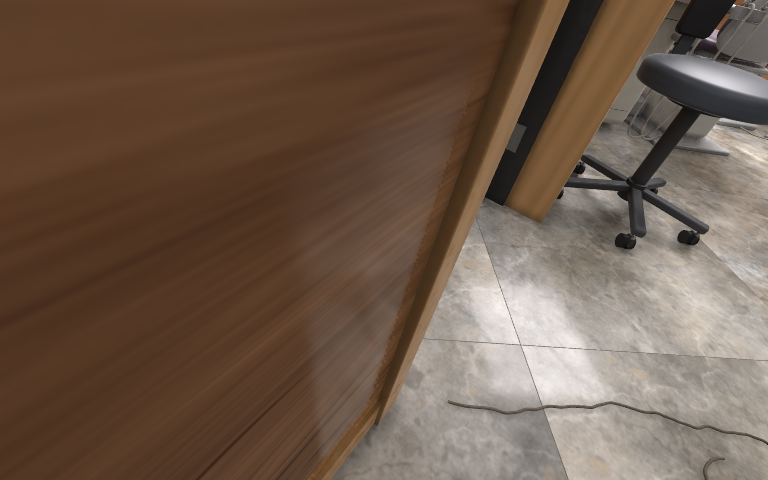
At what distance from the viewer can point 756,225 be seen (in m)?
1.528

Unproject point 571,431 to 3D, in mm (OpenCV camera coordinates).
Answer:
(379, 387, 731)

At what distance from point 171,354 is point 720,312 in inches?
56.92

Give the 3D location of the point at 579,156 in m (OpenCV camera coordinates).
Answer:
(0.588, -0.251, 1.086)

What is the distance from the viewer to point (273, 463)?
31.8 cm

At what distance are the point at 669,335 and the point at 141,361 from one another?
1.221 metres

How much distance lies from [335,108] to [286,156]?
0.028 meters

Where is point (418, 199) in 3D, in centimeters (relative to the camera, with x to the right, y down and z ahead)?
(2.6, -3.0, 26.9)

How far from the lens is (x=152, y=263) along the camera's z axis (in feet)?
0.360

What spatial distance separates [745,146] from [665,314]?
212.3 cm

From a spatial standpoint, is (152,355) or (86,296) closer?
(86,296)

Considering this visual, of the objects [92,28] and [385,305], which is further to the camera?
[385,305]

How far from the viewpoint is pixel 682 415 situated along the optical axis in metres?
0.801

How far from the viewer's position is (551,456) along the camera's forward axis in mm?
688

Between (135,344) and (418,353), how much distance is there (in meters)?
0.734

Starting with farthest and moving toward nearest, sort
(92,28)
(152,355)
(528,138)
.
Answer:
(528,138) > (152,355) > (92,28)

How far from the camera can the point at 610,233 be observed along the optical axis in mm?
1293

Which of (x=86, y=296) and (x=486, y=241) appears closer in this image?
(x=86, y=296)

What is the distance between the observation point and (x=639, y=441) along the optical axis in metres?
0.740

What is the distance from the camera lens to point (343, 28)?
0.123 m

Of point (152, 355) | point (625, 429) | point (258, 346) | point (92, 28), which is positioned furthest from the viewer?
point (625, 429)

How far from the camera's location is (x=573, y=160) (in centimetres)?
110.2

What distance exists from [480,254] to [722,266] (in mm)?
906
